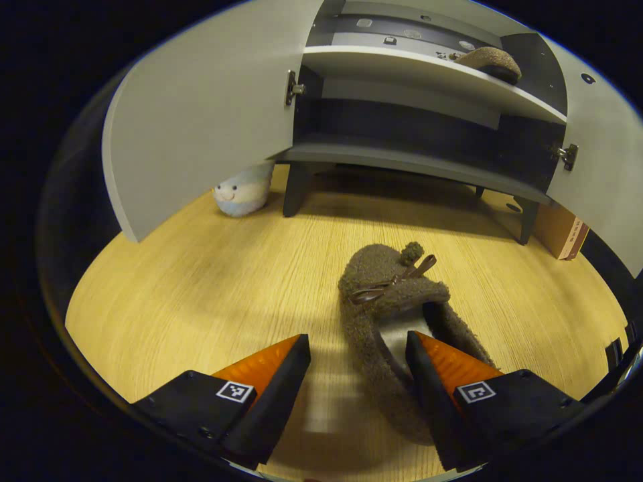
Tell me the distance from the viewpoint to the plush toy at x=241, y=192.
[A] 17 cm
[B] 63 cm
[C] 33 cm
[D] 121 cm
C
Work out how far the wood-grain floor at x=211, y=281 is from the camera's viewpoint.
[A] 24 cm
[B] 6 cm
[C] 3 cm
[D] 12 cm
A
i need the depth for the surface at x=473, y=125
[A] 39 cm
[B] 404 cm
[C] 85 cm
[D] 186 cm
A
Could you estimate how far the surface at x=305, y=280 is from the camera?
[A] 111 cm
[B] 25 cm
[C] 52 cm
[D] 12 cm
B
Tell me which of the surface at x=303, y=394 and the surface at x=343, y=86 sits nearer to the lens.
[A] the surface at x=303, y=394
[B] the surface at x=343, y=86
A
